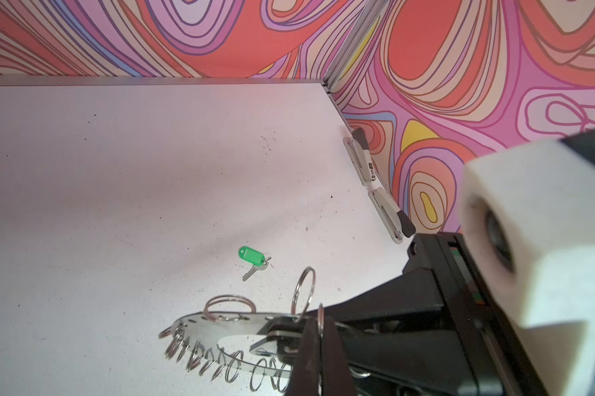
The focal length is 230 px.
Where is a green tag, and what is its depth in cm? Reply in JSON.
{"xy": [248, 254], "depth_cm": 41.8}
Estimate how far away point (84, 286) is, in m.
0.300
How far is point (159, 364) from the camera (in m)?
0.304
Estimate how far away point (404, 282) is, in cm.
11.5
